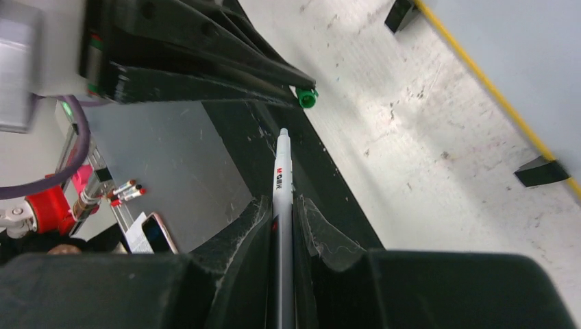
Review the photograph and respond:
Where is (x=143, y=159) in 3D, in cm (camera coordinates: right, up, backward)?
(-27.0, 0.9, -55.2)

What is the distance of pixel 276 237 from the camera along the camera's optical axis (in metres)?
0.115

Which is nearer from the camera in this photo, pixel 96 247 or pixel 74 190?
pixel 74 190

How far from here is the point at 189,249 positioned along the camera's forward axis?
529 millimetres

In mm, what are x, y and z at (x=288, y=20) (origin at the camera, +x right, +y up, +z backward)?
(0, 150, -309)

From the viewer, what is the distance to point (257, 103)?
35.7cm

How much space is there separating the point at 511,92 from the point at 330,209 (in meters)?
0.199

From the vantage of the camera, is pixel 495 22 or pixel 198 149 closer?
pixel 495 22

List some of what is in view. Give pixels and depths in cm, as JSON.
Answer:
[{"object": "marker", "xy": [282, 168], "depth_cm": 16.3}]

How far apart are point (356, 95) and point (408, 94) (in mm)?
48

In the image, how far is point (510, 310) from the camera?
29 millimetres

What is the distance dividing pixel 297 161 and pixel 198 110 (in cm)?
17.9

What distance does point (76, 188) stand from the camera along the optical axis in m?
0.753

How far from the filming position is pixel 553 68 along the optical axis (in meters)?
0.162

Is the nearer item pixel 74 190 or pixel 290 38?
pixel 290 38

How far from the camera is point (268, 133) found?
0.358 m

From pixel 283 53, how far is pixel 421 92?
5.89 inches

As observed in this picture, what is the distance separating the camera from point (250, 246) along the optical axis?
3.16 inches
